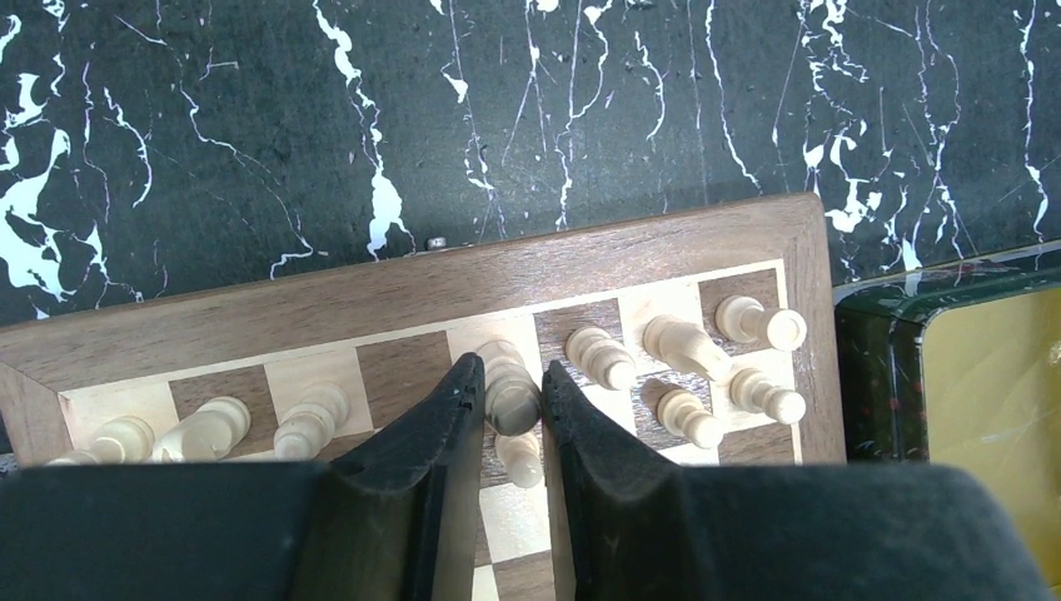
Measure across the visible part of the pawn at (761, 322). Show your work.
True size: about 3.2 cm
Endpoints: (716, 314), (806, 331)
Apparent size = sqrt((806 - 716)^2 + (331 - 314)^2) = 92 px
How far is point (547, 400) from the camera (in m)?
0.110
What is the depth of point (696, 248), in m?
0.193
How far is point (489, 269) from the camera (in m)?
0.184
